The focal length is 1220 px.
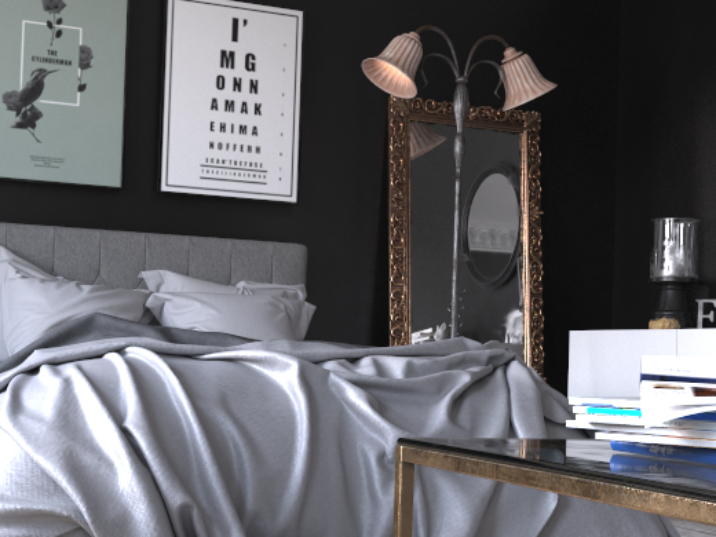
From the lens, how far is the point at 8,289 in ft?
18.5

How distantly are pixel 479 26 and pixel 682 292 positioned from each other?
196 cm

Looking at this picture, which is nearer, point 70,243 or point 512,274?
point 70,243

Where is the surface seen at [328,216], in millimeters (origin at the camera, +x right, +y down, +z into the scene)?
(-166, -285, 6808)

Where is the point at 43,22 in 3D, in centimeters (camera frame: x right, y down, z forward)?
(-159, -124, 619)

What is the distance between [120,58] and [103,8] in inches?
10.3

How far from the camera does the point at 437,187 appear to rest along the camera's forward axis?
276 inches

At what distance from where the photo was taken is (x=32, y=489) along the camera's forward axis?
3.31 metres

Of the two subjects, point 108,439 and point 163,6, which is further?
point 163,6

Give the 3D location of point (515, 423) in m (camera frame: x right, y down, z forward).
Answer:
(0.51, 0.51, 3.98)

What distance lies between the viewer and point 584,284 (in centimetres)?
746

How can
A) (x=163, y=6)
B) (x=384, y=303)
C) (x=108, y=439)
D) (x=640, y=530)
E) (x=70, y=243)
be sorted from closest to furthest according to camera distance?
1. (x=108, y=439)
2. (x=640, y=530)
3. (x=70, y=243)
4. (x=163, y=6)
5. (x=384, y=303)

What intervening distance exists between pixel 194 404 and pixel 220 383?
0.15 meters

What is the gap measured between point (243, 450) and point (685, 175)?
4.19 m

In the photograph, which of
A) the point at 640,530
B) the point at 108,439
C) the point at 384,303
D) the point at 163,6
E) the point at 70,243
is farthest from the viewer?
the point at 384,303

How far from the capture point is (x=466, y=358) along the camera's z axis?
4.23 m

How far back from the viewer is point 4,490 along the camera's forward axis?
10.8 feet

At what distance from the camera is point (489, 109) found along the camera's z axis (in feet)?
23.7

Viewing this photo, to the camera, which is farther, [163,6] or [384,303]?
[384,303]

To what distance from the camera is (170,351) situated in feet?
13.0

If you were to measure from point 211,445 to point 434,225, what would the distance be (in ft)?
11.8

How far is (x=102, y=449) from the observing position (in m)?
3.41

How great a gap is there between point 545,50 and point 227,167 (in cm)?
218
